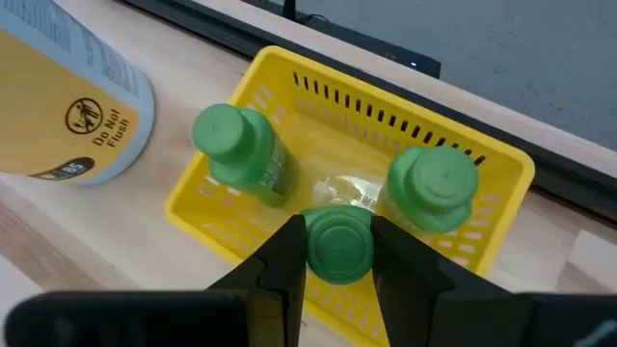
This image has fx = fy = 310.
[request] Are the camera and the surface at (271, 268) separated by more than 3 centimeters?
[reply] yes
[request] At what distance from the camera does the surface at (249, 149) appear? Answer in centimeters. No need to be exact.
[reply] Its depth is about 13 centimeters.
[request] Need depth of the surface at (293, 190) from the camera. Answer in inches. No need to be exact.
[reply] Roughly 8 inches from the viewpoint.
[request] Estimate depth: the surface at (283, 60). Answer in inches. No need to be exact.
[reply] 7 inches.
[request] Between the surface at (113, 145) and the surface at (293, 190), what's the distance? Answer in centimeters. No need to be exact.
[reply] 13 centimeters
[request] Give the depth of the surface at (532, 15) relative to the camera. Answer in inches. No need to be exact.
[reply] Approximately 42 inches.
